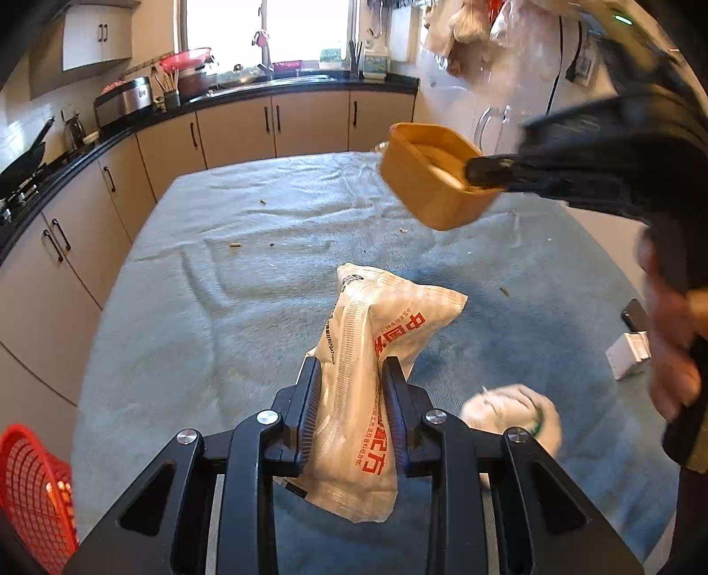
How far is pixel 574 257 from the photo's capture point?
0.283 m

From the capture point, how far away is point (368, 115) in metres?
1.124

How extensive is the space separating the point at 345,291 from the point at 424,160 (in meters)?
0.075

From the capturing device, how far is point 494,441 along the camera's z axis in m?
0.067

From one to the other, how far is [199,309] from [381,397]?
0.546ft

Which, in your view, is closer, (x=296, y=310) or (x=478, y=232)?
(x=296, y=310)

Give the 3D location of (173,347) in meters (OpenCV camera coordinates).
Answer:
(-0.134, 0.040, 0.170)

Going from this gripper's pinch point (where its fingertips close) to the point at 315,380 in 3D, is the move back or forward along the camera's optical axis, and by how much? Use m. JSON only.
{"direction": "back", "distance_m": 0.028}

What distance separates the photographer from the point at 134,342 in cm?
16.7

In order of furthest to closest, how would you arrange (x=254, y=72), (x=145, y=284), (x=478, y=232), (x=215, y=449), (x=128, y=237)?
(x=254, y=72) → (x=128, y=237) → (x=478, y=232) → (x=145, y=284) → (x=215, y=449)

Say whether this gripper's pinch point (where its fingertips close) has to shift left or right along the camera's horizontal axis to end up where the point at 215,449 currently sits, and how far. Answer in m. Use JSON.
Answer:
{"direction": "left", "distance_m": 0.041}

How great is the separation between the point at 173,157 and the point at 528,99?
4.890ft

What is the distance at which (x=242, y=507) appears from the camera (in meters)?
0.042

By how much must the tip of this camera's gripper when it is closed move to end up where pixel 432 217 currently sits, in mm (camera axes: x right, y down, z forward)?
(42, -75, 2)

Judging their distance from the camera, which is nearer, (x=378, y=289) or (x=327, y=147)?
(x=378, y=289)

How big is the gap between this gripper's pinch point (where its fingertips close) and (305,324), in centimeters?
7.3

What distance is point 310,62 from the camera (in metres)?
1.241

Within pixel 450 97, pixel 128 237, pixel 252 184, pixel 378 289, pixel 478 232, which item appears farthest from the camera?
pixel 128 237

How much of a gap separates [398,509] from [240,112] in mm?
1401

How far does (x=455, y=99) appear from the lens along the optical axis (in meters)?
0.803

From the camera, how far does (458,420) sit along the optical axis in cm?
7.4

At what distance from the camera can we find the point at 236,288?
0.213 m

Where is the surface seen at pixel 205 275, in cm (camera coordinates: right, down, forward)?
(-13.3, -1.7, 22.1)

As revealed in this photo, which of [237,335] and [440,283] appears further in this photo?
[440,283]

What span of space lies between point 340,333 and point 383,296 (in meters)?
0.025

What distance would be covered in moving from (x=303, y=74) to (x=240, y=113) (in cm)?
59.1

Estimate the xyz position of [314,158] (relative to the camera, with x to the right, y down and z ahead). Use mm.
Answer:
(-62, -229, 413)
